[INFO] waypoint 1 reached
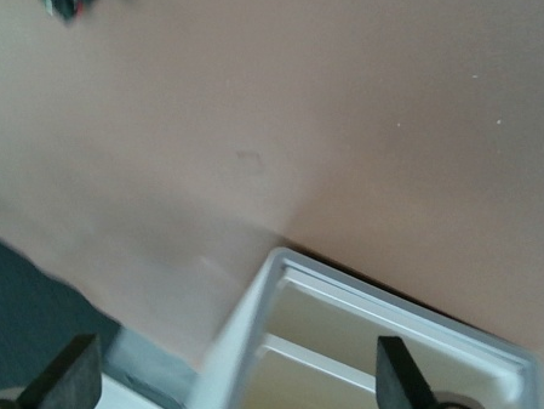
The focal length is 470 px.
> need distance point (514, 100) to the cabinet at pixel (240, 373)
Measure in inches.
10.8
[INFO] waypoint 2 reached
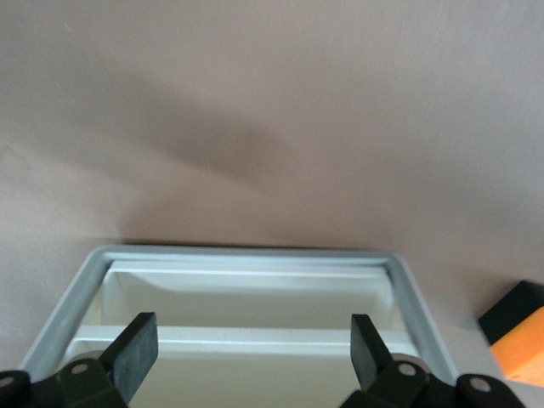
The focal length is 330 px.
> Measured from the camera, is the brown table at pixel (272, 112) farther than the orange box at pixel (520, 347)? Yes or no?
No
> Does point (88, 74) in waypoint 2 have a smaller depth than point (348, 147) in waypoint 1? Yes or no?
Yes
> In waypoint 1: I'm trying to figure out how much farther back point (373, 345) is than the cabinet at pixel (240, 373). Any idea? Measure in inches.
5.2
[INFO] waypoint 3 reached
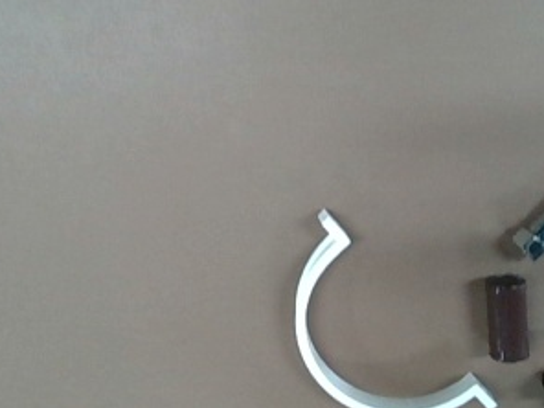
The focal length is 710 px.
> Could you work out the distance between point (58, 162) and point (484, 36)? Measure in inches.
12.7
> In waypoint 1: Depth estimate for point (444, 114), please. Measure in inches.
11.4
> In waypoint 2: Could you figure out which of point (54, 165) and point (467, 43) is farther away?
point (54, 165)
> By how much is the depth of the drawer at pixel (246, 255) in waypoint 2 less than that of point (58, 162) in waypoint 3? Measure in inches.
9.3
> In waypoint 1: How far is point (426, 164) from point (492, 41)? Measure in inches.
3.9
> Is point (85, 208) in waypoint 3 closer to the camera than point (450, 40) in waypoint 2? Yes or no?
No
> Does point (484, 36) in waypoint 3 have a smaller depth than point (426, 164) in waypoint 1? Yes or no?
No
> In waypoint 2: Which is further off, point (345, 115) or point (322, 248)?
point (322, 248)
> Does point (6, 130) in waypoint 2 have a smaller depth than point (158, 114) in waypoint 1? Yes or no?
Yes
